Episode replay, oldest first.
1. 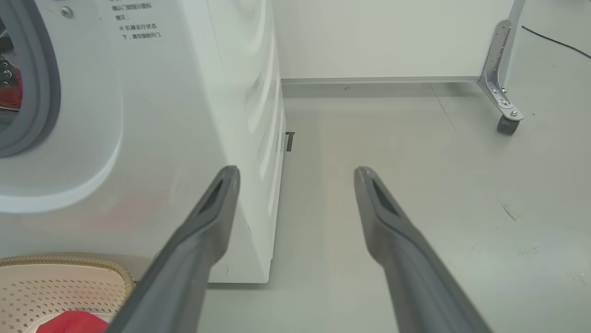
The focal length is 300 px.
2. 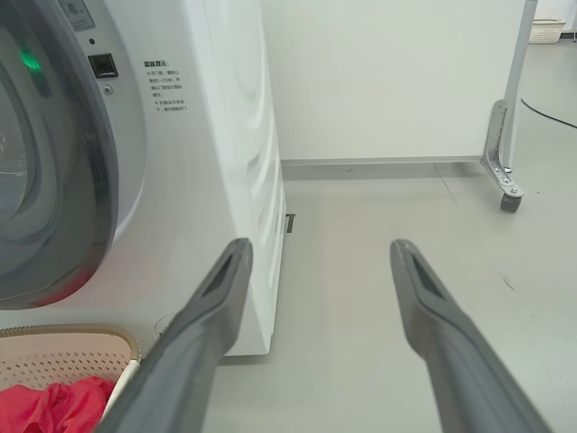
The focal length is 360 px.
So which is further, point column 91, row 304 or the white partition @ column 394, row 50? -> the white partition @ column 394, row 50
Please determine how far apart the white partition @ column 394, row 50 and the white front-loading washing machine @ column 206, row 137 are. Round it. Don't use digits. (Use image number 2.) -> sixty-five centimetres
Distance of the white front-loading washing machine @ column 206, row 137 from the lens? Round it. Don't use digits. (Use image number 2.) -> thirty-five centimetres
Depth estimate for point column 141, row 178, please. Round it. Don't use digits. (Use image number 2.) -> thirty-nine centimetres
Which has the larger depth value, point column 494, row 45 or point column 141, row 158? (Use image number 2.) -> point column 494, row 45
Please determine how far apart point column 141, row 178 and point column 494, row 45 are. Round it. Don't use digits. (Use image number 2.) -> eighty-three centimetres
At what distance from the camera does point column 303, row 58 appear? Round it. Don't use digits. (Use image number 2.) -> eighty-five centimetres
